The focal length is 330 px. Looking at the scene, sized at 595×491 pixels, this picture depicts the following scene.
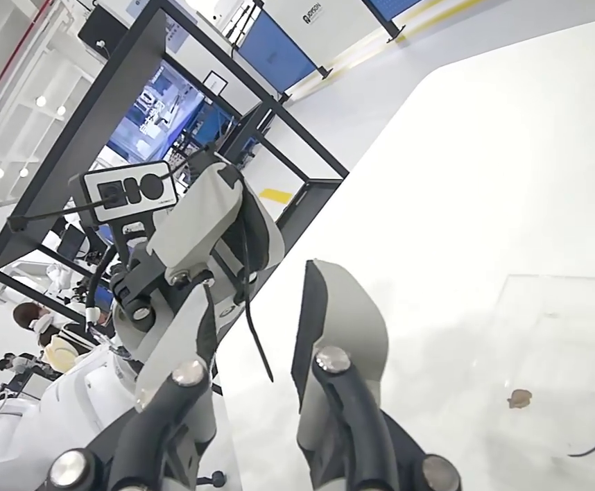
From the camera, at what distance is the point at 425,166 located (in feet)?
1.378

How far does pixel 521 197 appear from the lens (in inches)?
11.41

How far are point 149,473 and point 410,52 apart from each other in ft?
9.459

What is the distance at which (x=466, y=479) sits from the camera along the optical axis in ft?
0.655

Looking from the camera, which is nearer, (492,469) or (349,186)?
(492,469)

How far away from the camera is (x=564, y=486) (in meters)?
0.164

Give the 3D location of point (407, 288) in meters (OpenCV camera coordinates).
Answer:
(0.103, 0.042, 0.327)

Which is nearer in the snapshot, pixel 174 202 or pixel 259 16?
pixel 174 202

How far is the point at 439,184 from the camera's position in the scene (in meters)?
0.382

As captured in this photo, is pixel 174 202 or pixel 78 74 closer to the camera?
pixel 174 202

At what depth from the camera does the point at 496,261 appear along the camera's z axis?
27.3cm

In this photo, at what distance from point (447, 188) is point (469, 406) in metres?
0.224

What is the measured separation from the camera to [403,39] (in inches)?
106.61

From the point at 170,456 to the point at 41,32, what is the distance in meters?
4.986

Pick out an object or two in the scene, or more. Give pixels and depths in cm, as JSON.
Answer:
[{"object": "small brown scrap", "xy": [519, 397], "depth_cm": 20.6}]

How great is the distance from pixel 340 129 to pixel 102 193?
259.6 cm

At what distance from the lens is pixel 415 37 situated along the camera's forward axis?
253.0cm

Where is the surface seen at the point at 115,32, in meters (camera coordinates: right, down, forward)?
(-1.688, -1.986, 2.949)
